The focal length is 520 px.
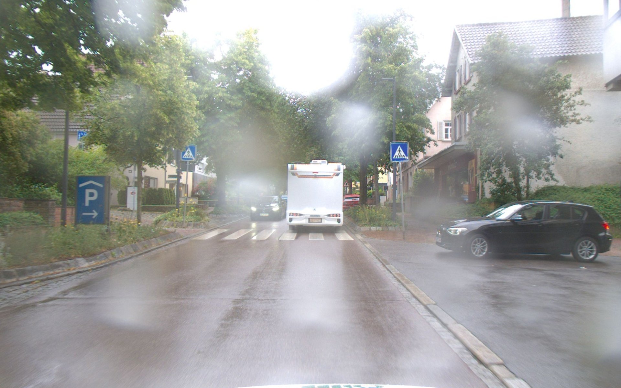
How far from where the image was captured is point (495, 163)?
21431mm

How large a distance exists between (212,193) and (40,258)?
47.2 meters

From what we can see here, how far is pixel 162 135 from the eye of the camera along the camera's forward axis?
54.0 ft

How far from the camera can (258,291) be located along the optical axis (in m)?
8.34

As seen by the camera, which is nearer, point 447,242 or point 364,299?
point 364,299

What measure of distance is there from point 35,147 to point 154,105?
4.91 m

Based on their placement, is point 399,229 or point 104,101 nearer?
point 104,101

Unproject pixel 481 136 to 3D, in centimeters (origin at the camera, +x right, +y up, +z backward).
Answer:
(742, 231, -2336)

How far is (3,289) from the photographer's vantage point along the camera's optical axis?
8314 mm

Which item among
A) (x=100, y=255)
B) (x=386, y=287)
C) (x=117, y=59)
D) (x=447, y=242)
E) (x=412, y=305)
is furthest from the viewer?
(x=447, y=242)

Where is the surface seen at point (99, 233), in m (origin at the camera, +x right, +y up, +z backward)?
(-5.12, -0.96, -12.39)

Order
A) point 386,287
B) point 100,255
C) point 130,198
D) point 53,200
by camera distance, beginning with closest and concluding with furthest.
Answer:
point 386,287
point 100,255
point 53,200
point 130,198

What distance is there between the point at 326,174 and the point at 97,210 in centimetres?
934

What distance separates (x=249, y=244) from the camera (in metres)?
15.7

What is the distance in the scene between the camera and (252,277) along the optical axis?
9539mm

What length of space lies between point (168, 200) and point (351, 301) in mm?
36184

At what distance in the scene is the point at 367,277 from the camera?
9.52 m

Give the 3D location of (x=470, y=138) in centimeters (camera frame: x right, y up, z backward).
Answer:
(854, 275, -2879)

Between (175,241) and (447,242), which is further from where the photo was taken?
(175,241)

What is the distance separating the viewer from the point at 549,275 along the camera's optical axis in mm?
9962

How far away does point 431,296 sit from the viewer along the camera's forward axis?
777 cm

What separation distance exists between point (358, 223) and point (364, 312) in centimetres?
1726

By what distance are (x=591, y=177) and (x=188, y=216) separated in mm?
19502
